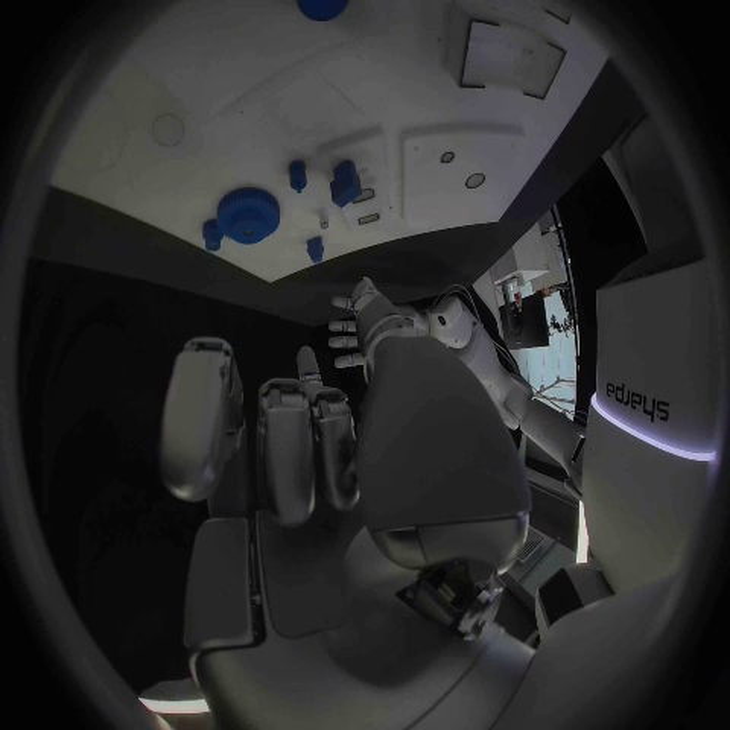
depth of the spot at pixel (437, 236)
[A] 50 cm [B] 87 cm [C] 29 cm
Answer: C
Guess how far the spot at pixel (257, 189) is from the lens.
[A] 14 cm [B] 26 cm
Answer: A
The spot at pixel (496, 196) — depth?
[A] 19 cm [B] 12 cm [C] 30 cm
Answer: A
Range to the spot at pixel (210, 227)?
[A] 7 cm [B] 15 cm [C] 2 cm [D] 4 cm
Answer: B
